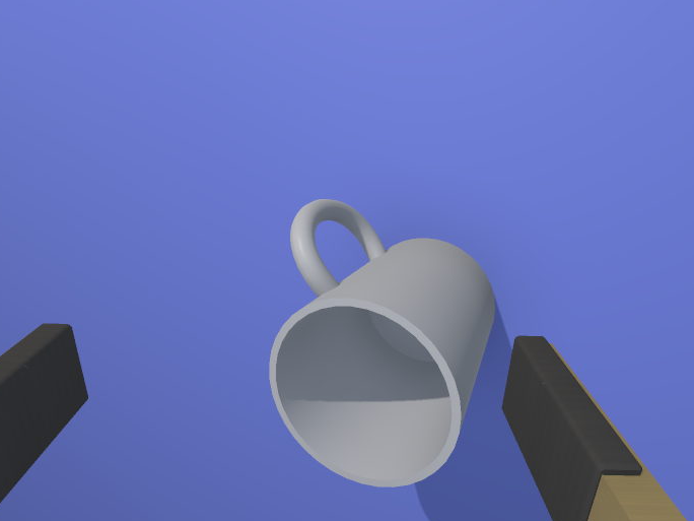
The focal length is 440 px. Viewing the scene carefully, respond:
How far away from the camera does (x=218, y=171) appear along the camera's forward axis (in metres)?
0.282

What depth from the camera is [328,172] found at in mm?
250

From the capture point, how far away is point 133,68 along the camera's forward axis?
0.949 feet

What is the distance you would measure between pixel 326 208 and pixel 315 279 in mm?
39

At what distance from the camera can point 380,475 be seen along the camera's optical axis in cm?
16.4

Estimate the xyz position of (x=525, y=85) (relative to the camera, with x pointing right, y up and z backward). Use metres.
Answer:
(0.081, 0.080, -0.199)

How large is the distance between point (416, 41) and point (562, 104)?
7.5cm

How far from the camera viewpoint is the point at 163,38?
0.898 ft

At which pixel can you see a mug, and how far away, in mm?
(374, 365), 235 mm

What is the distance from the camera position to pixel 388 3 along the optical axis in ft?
0.704

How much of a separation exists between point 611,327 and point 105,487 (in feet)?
1.522

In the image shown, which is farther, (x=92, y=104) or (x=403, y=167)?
(x=92, y=104)

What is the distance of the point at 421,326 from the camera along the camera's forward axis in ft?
0.469

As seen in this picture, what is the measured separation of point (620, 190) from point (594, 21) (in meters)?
0.072

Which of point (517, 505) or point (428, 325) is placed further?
point (517, 505)

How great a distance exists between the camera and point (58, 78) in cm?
32.0

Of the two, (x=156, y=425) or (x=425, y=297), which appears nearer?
(x=425, y=297)

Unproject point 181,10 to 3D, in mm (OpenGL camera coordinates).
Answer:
(-100, 150, -264)
